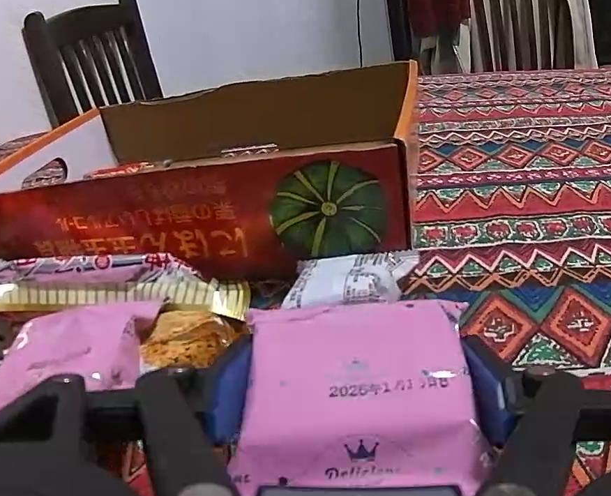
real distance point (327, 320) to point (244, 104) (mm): 372
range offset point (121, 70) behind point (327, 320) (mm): 1053
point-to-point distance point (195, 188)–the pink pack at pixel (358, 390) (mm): 177
